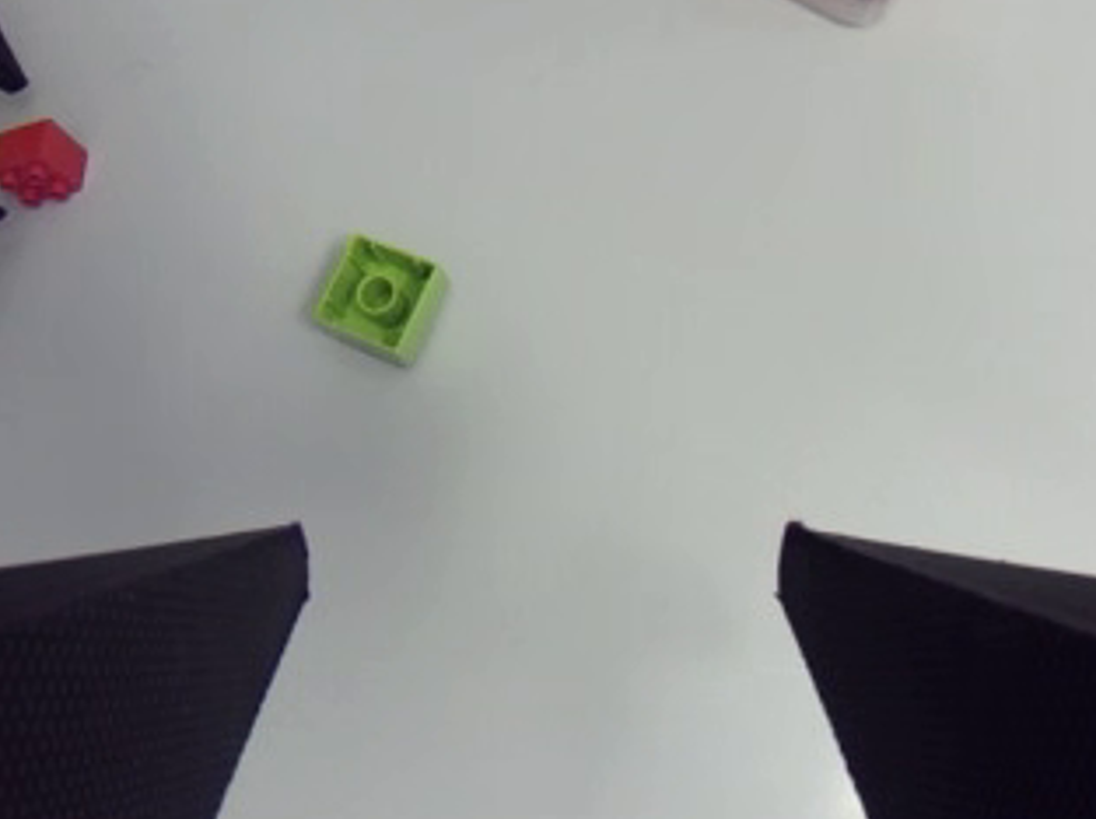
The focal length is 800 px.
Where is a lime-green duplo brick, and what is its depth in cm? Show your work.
Location: (379, 306)
Opposite edges: (361, 344), (400, 251)
Apparent size = sqrt((400 - 361)^2 + (344 - 251)^2) = 101 px
True size: about 3.3 cm
Distance = focal length * true size / apparent size = 800 * 3.3 / 101 = 26.1 cm
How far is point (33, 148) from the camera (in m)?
0.26
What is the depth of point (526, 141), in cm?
28.0
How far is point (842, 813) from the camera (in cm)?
21.0
